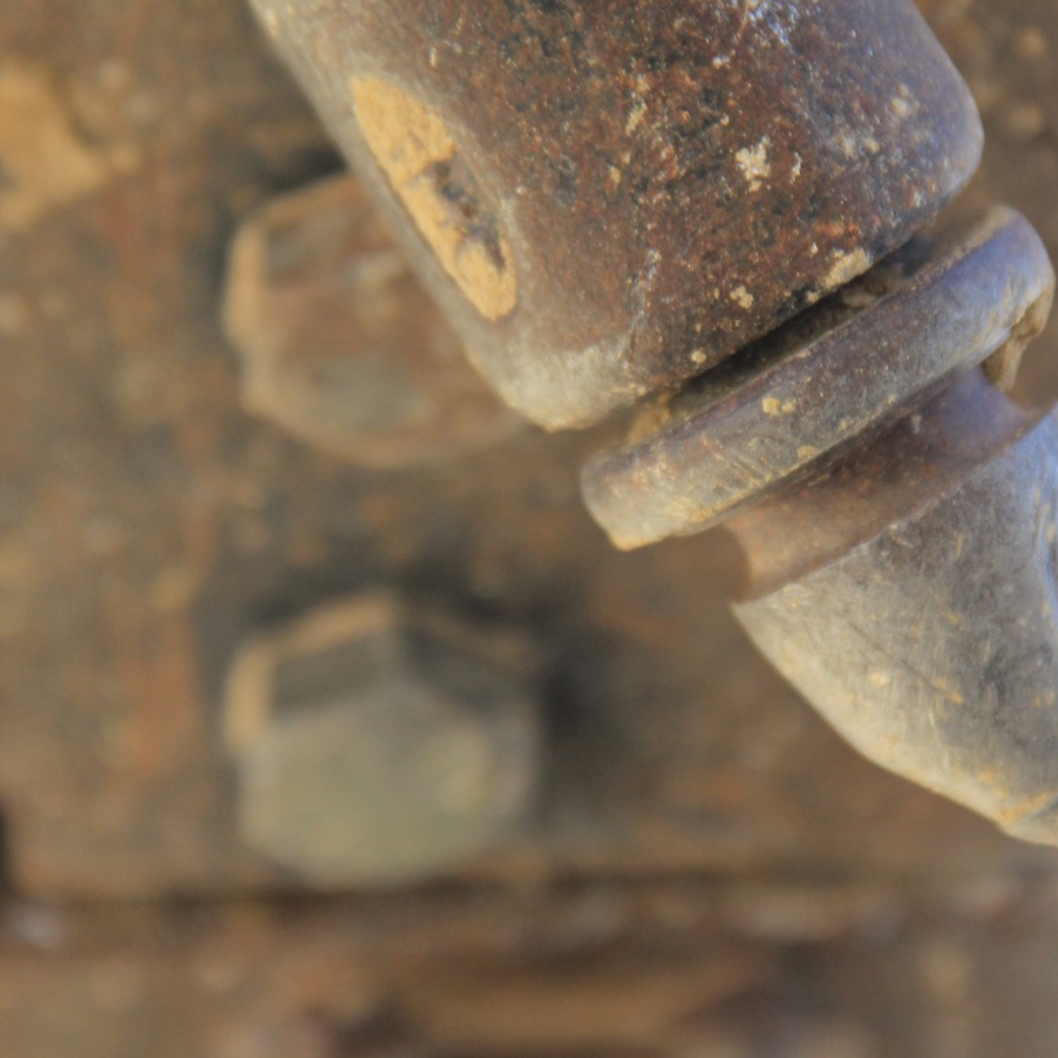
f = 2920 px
Q1. Give me the width of the hex bolt head @ 382,741, please. Measure in centimetres. Digits only.
A1. 2.2

Q2. How far is the hex bolt head @ 382,741 from where the picture was taken, in centimetres? Digits only.
A2. 21.4

Q3. camera to the metal bolt @ 700,218 distance pls
Measure in centimetres. Digits only.
A3. 15.8

